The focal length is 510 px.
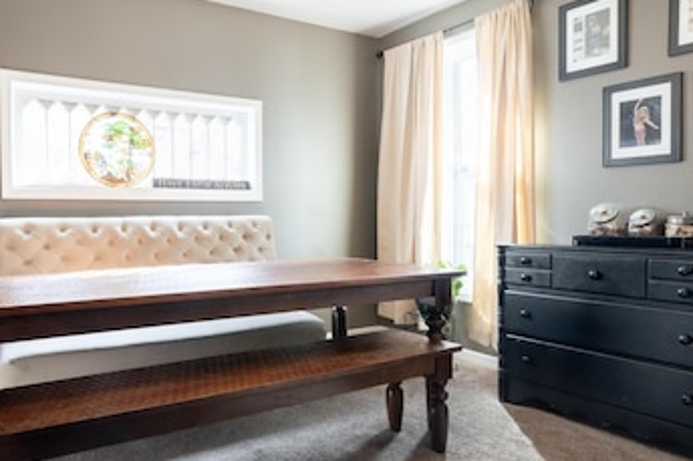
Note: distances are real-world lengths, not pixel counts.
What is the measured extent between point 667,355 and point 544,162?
142 cm

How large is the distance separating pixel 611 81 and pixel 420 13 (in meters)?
1.62

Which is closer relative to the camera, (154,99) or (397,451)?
(397,451)

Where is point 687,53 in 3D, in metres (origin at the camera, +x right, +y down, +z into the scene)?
(1.72, -0.91, 2.89)

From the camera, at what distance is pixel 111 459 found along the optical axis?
212 cm

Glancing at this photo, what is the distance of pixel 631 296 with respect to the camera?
2593 millimetres

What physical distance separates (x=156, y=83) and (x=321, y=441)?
260 cm

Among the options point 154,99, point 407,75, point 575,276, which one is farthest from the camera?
point 407,75

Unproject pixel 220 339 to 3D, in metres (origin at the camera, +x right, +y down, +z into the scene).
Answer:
(-0.65, 0.55, 2.49)

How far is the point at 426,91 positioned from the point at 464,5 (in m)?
0.66

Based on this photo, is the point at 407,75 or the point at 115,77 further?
the point at 407,75

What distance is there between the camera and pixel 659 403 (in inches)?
98.2

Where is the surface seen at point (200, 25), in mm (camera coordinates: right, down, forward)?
(-1105, -1524, 3645)

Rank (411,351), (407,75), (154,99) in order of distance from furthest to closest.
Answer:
1. (407,75)
2. (154,99)
3. (411,351)

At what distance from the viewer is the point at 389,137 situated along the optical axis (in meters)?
4.42

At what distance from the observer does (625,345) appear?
8.56ft

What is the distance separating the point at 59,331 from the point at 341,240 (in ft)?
10.4

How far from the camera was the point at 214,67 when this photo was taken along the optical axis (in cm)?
372

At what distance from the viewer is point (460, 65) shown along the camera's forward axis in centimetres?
407

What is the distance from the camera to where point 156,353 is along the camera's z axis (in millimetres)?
2241

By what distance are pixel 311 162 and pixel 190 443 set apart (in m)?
2.58

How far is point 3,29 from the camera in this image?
9.32ft

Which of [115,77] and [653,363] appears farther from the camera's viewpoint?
[115,77]
